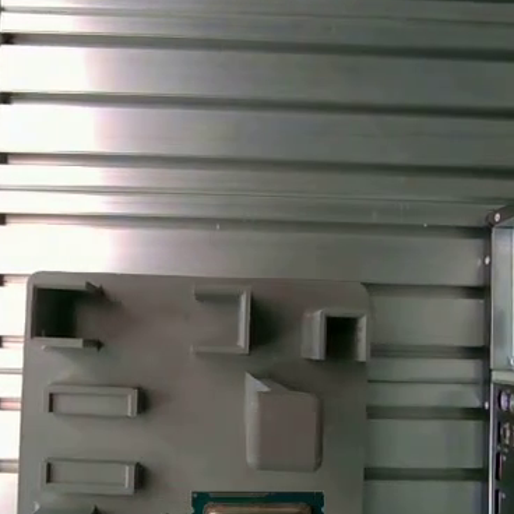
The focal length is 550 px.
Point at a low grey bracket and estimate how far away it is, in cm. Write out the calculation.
Position in the image: (284, 419)
Edge pixels: (283, 386), (283, 470)
Apparent size = 470 - 386 = 84 px
Real size: about 3.2 cm
Distance = focal length * real size / apparent size = 550 * 3.2 / 84 = 21.0 cm
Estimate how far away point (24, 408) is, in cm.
34.7
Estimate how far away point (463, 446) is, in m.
0.36
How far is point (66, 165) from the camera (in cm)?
35.8
